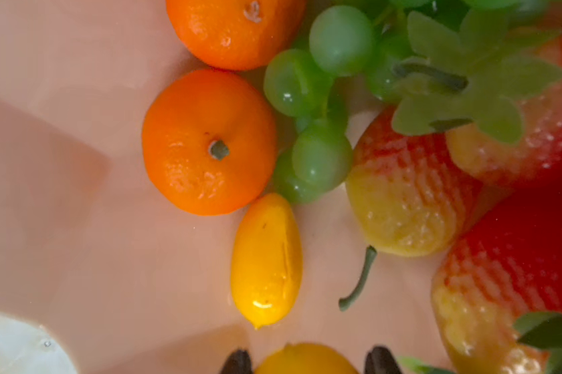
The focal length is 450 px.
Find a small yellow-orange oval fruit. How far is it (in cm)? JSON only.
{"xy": [267, 266], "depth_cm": 14.1}
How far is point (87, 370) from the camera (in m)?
0.136
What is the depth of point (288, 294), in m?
0.142
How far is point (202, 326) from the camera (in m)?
0.152
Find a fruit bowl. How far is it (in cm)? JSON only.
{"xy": [26, 222], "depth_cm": 13.6}
